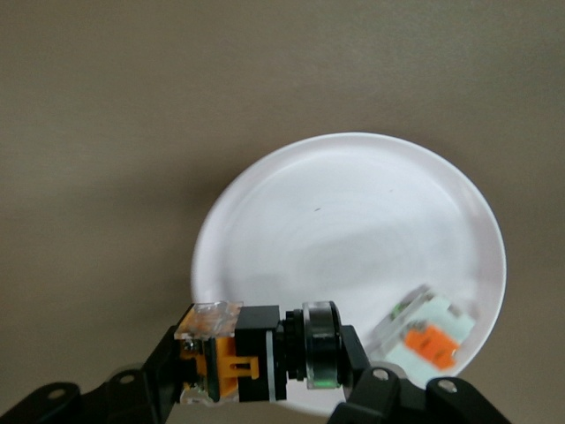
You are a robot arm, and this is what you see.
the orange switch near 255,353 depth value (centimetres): 12.8
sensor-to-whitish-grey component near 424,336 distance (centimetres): 20.1
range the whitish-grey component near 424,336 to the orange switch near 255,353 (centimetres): 12.1
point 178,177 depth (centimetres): 21.1
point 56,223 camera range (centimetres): 22.3
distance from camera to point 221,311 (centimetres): 15.0
